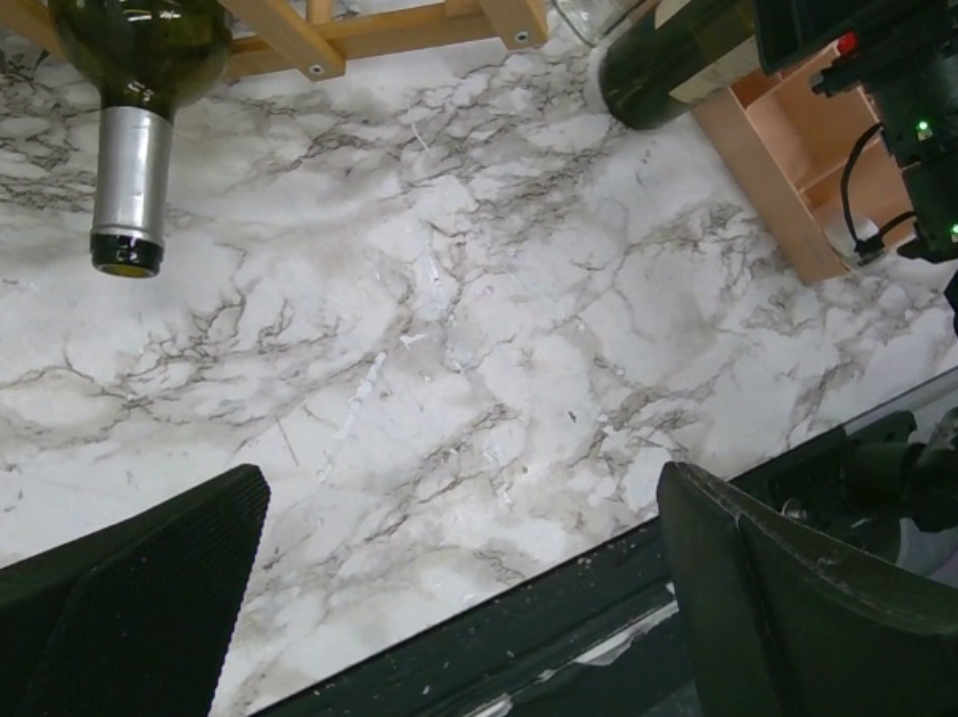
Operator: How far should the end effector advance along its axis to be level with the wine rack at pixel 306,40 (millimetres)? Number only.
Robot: 246
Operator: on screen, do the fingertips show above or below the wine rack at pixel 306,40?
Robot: below
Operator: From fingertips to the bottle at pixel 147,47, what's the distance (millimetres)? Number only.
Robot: 255
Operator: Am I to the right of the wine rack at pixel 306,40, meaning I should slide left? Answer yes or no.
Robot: yes
